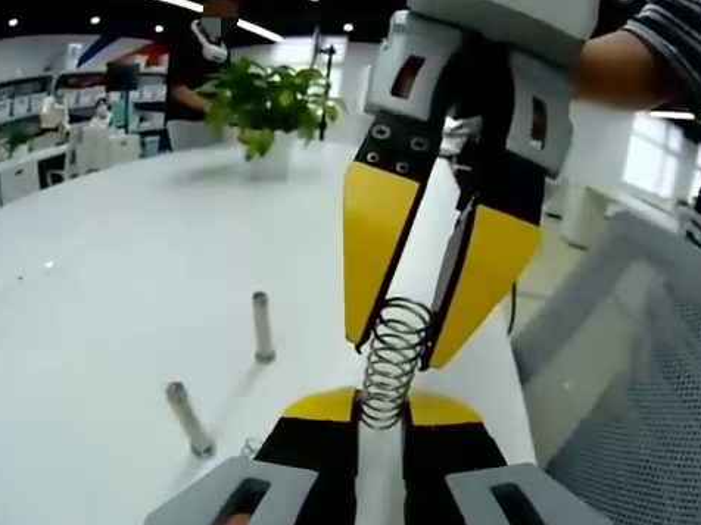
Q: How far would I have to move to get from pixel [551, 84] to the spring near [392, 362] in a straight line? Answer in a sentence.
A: In the real scene, pixel [551, 84] and the spring near [392, 362] are separated by 4.7 in, point to point.
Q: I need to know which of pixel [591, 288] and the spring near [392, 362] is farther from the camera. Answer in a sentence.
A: In this photo, of pixel [591, 288] and the spring near [392, 362], the more distant one is pixel [591, 288].
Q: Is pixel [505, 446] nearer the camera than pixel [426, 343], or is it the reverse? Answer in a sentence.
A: Looking at pixel [505, 446] and pixel [426, 343], the camera sits closer to pixel [426, 343].
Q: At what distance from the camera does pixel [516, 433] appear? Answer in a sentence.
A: The distance from the camera to pixel [516, 433] is 6.8 in.
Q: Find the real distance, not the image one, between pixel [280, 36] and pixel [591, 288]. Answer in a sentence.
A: The actual distance between pixel [280, 36] and pixel [591, 288] is close to 214.3 in.
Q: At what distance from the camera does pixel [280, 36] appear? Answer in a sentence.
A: From the viewpoint of this photo, pixel [280, 36] is 157.0 in away.
